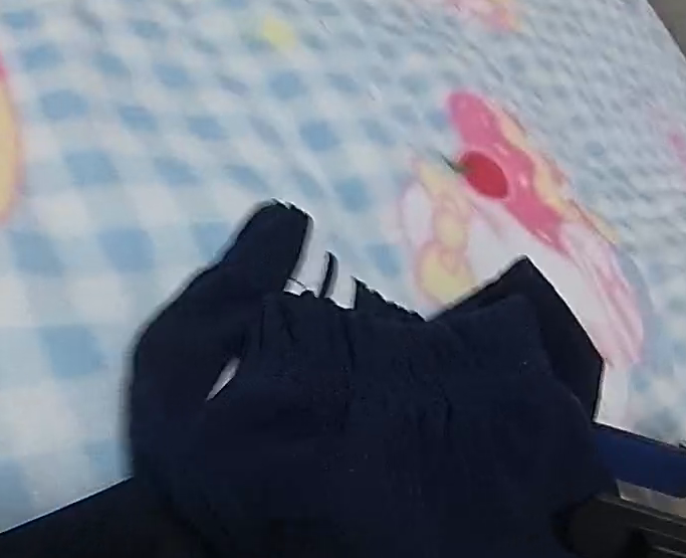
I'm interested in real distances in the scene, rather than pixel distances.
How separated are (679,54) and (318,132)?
69.4 cm

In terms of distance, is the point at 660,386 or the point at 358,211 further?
the point at 660,386

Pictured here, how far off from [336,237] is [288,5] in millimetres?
152

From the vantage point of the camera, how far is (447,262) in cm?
25.8

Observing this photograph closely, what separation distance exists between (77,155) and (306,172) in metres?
0.09

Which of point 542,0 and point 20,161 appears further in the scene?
point 542,0

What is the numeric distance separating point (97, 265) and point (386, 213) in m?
0.13

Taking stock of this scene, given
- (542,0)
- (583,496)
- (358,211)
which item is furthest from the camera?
(542,0)

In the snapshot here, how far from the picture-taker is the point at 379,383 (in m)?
0.16

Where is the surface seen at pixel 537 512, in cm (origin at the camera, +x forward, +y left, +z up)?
(16.7, -6.0, -6.5)

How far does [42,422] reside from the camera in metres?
0.12

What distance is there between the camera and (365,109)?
0.28 meters

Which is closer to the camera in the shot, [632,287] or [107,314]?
[107,314]

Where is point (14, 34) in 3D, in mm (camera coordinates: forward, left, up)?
(188, 111, 93)

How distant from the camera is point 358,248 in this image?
231 mm

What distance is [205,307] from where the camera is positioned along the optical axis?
0.16m

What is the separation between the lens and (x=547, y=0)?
563 mm

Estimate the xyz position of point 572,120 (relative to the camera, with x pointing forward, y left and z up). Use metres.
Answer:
(0.489, -0.196, 0.138)

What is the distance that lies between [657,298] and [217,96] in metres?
0.31

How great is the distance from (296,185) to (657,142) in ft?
1.54

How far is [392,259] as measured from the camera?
0.24m

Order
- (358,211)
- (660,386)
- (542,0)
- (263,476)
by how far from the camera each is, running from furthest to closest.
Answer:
(542,0) > (660,386) > (358,211) > (263,476)

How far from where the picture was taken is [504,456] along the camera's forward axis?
0.552 feet
